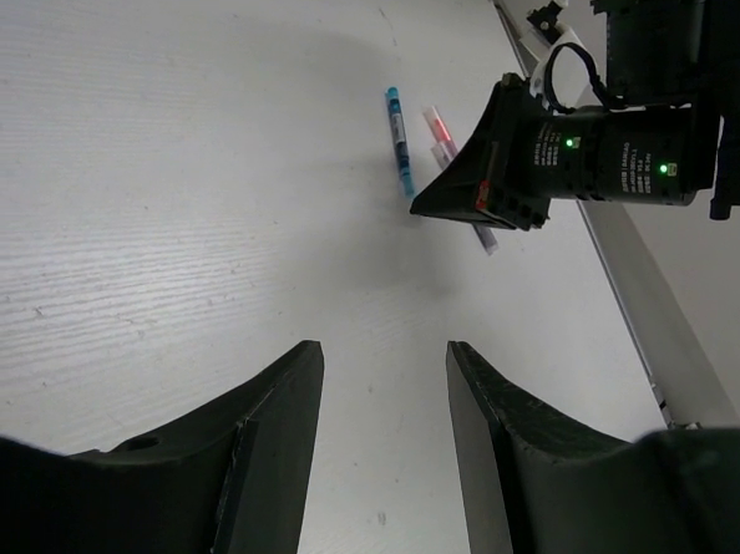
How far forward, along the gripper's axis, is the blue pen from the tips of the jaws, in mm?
335

